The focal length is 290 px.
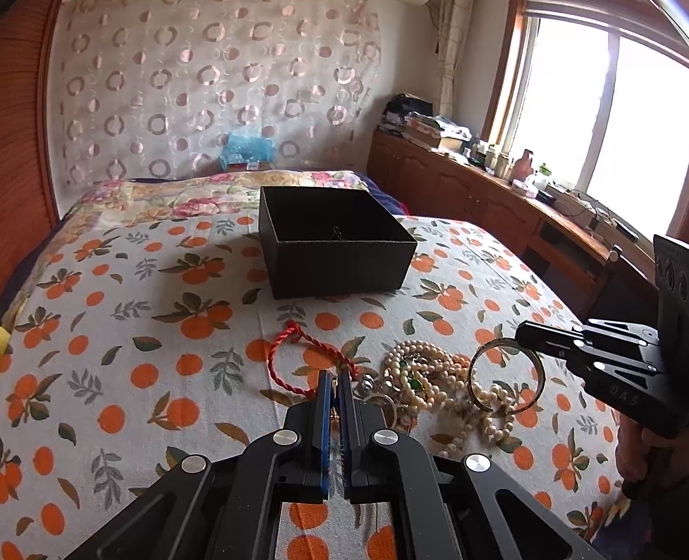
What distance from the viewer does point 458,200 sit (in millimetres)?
1564

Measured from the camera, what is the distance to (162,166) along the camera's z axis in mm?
1627

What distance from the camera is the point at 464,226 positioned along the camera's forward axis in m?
0.493

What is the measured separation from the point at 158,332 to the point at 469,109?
230.4 cm

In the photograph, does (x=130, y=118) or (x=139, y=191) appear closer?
(x=139, y=191)

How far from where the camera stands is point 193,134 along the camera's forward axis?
1.615 m

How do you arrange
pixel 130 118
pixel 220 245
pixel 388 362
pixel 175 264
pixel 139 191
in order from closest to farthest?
1. pixel 388 362
2. pixel 175 264
3. pixel 220 245
4. pixel 139 191
5. pixel 130 118

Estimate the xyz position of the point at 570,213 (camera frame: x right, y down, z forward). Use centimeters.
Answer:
(124.3, -40.0, 123.9)

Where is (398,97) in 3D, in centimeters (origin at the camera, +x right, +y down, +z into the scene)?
(41.8, -141.0, 192.9)

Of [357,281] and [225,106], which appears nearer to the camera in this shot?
[357,281]

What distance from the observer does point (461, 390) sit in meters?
0.202

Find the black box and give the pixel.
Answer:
[335, 241]

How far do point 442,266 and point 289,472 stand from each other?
1.082 feet

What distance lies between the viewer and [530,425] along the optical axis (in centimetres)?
18.4

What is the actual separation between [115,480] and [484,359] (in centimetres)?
29.4

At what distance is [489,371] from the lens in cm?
22.5

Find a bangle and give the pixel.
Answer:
(507, 375)

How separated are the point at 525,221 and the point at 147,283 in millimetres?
1459

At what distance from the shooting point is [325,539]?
0.106 metres
